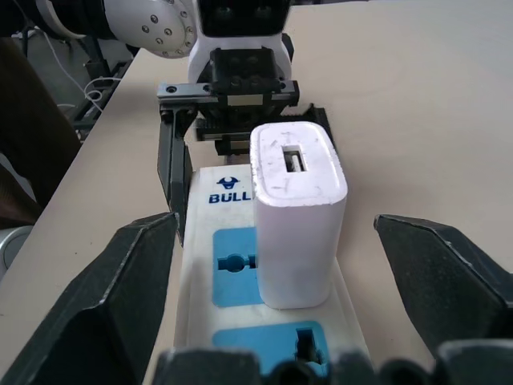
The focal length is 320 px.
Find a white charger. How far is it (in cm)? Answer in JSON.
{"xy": [298, 212], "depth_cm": 7.7}
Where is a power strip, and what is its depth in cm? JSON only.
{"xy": [241, 305], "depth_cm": 10.1}
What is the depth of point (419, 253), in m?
0.080
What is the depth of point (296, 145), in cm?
9.4
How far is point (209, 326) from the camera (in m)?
0.097
